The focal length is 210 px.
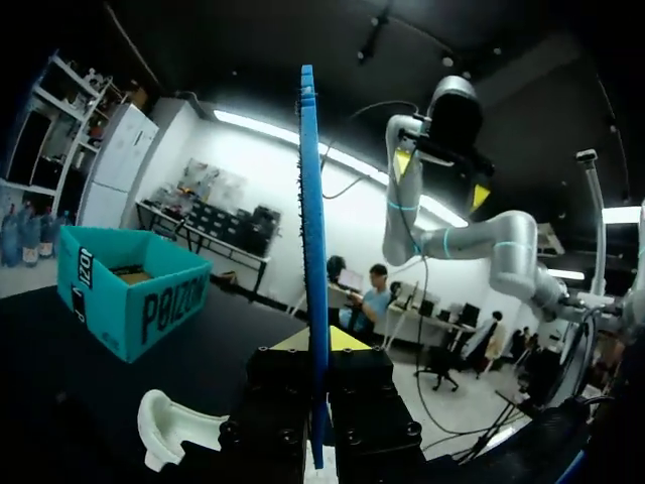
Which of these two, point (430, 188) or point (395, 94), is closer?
point (395, 94)

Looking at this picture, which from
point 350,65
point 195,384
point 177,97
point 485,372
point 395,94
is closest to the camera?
point 195,384

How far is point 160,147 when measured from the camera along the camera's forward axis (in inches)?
93.01

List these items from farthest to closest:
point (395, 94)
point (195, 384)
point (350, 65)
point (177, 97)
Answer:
1. point (177, 97)
2. point (395, 94)
3. point (350, 65)
4. point (195, 384)

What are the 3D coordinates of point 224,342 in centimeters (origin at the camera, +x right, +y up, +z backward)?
(-25.9, -24.8, -47.5)

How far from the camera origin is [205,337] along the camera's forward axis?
45.0 cm

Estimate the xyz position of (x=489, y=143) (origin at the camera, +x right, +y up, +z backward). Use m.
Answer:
(2.389, 1.494, -2.085)

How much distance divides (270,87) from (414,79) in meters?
2.275

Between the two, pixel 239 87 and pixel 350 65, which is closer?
pixel 350 65

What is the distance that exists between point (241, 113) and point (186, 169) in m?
1.366

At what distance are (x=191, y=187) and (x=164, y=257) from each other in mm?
3059

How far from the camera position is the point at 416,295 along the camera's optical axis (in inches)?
135.20

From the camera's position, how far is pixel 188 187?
9.603ft

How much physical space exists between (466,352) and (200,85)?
5764 millimetres

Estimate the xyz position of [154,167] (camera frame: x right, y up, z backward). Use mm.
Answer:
(-2711, 1283, -2448)

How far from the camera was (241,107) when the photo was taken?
2685 mm

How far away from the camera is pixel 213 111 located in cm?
272.0

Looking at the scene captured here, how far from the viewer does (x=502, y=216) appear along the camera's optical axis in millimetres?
354

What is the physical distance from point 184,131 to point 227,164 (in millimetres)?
1165

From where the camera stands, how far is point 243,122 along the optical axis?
2.681m

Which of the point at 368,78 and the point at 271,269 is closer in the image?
the point at 368,78

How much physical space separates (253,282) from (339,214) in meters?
1.690

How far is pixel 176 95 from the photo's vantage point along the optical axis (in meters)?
2.262
